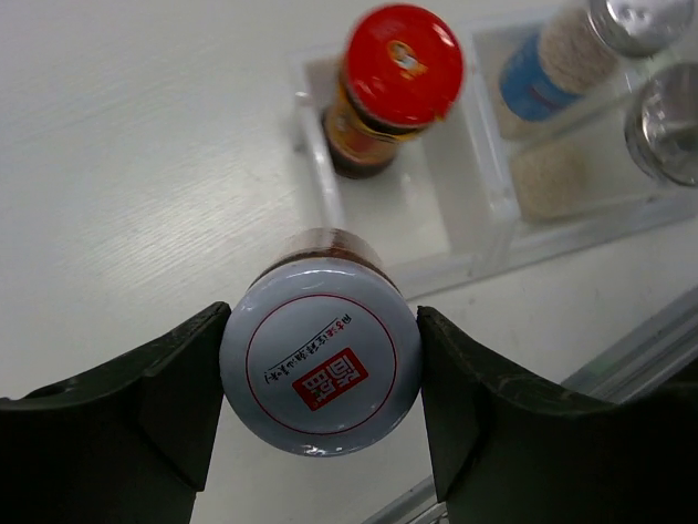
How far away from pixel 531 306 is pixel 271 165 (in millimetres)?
253

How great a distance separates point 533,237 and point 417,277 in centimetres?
9.8

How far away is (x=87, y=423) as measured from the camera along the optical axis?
62 millimetres

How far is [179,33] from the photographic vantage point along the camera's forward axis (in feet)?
1.106

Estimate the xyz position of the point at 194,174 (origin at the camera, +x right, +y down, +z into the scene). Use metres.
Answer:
(-0.120, -0.068, 0.334)

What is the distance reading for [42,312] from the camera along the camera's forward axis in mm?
309

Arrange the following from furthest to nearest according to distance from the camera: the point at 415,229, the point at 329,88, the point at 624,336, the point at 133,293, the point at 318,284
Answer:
the point at 624,336 → the point at 415,229 → the point at 133,293 → the point at 329,88 → the point at 318,284

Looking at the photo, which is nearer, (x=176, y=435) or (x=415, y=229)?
(x=176, y=435)

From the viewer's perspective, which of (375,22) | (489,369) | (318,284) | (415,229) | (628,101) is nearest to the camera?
(489,369)

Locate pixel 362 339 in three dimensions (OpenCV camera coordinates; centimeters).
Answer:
(0.4, 2.1, 11.9)

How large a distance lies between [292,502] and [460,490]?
289 mm

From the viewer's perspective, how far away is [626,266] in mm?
403

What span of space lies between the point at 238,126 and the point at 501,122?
0.215 metres

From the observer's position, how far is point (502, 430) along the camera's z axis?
0.230 ft

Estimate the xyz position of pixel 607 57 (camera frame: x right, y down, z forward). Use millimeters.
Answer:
(150, -119, 253)

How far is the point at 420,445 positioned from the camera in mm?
355

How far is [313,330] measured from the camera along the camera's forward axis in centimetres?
11.8

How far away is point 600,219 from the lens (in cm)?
36.3

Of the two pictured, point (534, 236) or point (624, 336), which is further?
point (624, 336)

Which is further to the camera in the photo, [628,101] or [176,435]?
[628,101]

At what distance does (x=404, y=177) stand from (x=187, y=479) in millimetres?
303

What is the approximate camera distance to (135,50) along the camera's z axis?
12.99 inches

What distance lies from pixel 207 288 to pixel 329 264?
239mm
